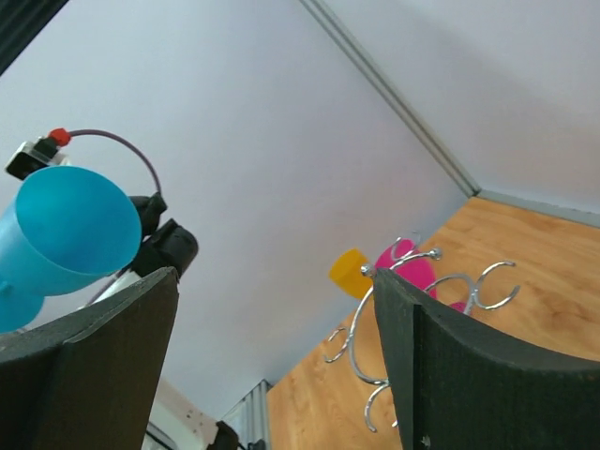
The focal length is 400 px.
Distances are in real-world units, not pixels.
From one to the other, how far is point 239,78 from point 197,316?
1.907 ft

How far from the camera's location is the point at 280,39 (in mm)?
894

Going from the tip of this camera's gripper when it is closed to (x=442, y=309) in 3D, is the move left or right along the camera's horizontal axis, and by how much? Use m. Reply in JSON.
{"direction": "right", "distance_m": 0.045}

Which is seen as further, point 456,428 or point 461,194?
point 461,194

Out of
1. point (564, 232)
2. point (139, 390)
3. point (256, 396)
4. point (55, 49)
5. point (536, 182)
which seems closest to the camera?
point (139, 390)

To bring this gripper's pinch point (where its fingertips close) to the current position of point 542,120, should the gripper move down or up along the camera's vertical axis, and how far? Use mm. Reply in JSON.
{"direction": "up", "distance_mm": 172}

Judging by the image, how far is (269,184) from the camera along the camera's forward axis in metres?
0.960

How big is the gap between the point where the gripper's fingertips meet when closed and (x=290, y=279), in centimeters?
87.6

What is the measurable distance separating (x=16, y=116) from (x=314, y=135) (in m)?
0.659

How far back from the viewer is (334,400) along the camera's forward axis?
79.4 centimetres

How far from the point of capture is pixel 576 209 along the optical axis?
27.88 inches

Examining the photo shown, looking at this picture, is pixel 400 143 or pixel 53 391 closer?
pixel 53 391

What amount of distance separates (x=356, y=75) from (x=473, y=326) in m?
0.925

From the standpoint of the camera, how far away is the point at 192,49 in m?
0.874

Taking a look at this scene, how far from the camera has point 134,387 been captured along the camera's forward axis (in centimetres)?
10.7

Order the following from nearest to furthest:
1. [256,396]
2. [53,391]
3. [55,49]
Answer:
[53,391] → [55,49] → [256,396]

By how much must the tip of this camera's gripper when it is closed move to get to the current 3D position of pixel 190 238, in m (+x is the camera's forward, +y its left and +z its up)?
(0.412, 0.143, 0.000)

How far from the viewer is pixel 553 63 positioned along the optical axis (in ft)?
1.610

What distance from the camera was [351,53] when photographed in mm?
908

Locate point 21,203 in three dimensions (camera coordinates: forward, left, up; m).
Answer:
(0.264, 0.187, 0.014)

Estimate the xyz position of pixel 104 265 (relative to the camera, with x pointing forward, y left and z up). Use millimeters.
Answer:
(279, 137, -29)

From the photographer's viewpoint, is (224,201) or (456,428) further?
(224,201)

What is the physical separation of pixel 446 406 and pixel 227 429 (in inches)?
30.01

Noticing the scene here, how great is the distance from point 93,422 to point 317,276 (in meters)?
0.946

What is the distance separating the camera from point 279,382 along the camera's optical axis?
0.998 m

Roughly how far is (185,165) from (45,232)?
672 millimetres

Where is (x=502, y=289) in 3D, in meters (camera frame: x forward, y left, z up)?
(0.685, -0.342, -0.108)
